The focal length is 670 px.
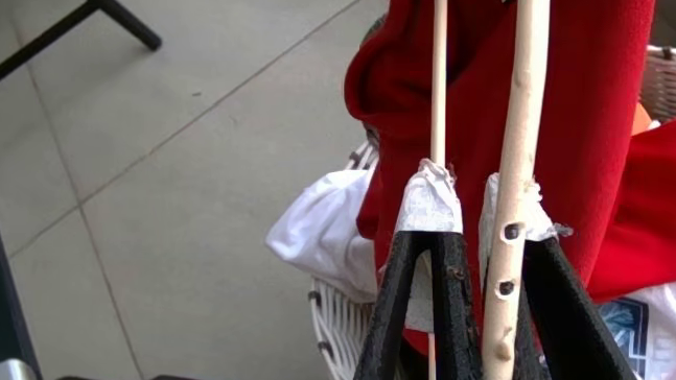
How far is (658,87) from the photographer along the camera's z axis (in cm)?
49.0

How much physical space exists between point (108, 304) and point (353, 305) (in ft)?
2.040

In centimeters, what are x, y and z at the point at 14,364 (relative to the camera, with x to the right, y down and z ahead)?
(-21.7, 11.8, 47.5)

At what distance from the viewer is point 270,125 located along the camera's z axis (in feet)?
3.483

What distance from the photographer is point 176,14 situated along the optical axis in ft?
4.148

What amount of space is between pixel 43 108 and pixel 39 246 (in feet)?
0.946

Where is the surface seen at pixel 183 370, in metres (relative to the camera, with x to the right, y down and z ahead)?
(-0.210, 0.247, 0.944)

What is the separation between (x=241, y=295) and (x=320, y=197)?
0.454m

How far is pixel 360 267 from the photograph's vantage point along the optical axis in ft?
1.671

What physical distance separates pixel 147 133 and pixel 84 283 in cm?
26.3

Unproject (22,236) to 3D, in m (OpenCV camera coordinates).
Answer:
(-0.521, 0.079, 1.181)

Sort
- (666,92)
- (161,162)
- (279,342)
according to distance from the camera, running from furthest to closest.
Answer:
(161,162) → (279,342) → (666,92)

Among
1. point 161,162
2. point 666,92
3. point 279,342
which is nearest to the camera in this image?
point 666,92

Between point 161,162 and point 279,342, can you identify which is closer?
point 279,342

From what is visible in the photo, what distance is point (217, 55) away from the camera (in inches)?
46.21

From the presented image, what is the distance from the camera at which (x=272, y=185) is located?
1.012 meters

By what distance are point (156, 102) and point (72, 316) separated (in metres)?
0.373

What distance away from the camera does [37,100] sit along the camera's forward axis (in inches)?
51.79

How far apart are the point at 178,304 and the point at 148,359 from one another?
0.085 m

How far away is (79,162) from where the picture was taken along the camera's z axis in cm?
119.9

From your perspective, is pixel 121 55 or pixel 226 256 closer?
pixel 226 256

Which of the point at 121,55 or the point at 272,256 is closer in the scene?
the point at 272,256

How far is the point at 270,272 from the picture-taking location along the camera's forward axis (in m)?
0.950
